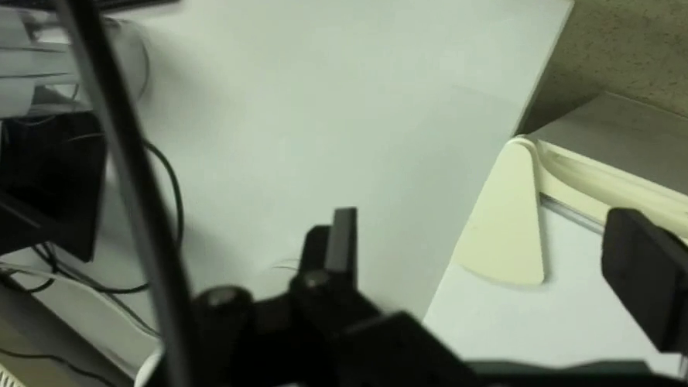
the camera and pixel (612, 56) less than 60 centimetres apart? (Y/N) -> N.
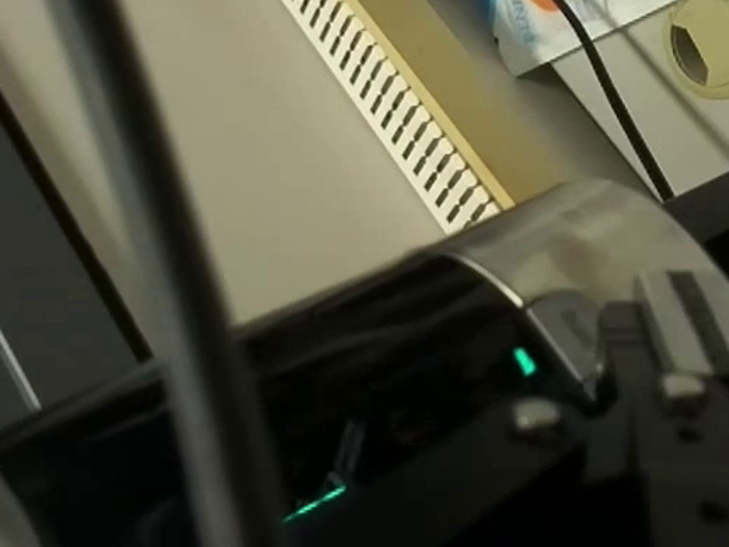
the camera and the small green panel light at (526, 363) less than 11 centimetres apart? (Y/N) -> N.
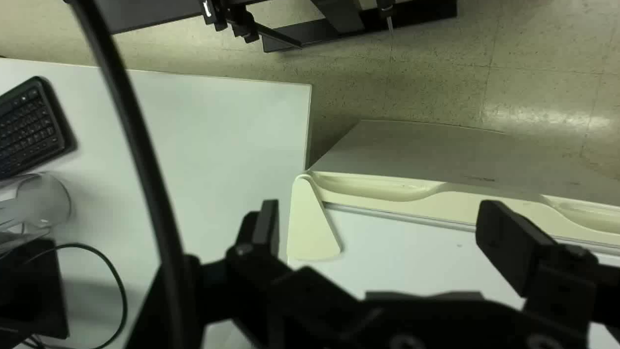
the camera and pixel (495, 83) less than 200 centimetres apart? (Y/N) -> Y.
